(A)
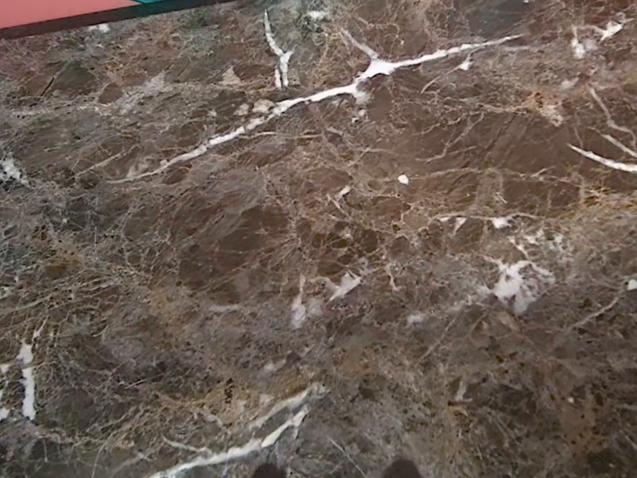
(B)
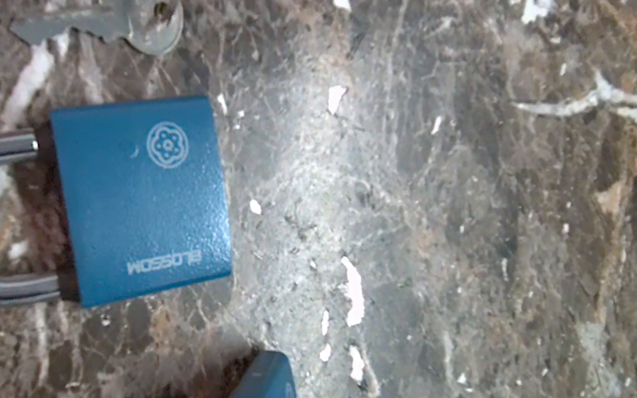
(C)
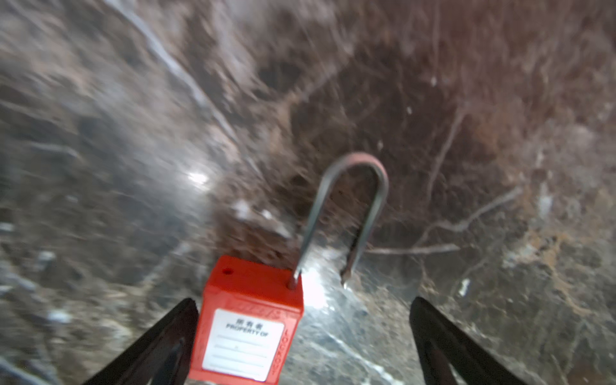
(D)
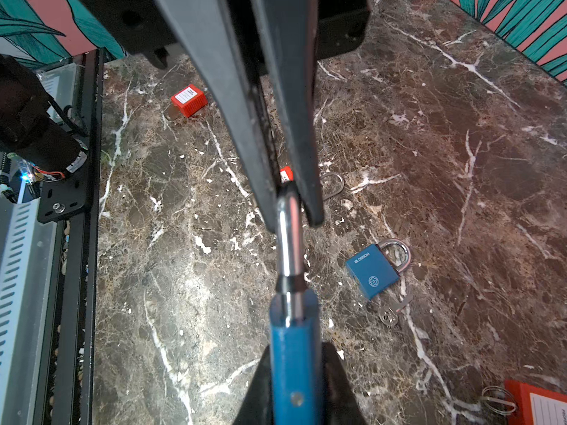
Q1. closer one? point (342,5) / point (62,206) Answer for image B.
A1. Looks like point (62,206).

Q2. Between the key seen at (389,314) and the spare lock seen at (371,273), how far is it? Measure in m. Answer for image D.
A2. I'd say 0.043 meters.

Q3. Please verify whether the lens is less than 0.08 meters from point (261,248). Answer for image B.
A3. no

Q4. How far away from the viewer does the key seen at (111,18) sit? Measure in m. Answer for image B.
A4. Looks like 0.116 meters.

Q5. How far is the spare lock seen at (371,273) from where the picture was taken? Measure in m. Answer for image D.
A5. About 0.250 meters from the camera.

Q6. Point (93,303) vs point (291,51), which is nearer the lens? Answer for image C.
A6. Point (291,51), by the look of it.

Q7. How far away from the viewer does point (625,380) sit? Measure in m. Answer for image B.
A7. Estimated at 0.230 meters.

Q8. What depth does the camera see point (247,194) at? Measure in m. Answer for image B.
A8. Estimated at 0.138 meters.

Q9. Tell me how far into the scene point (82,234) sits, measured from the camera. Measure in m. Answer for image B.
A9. The camera is 0.099 meters from point (82,234).

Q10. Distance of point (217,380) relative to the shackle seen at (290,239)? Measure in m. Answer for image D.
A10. They're about 0.245 meters apart.

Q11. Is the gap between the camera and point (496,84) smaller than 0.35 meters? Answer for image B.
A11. yes

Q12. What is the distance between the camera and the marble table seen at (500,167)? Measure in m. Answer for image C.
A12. About 0.091 meters from the camera.

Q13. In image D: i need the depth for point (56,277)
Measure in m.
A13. Point (56,277) sits about 0.322 meters away.

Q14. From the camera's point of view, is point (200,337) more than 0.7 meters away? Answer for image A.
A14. no

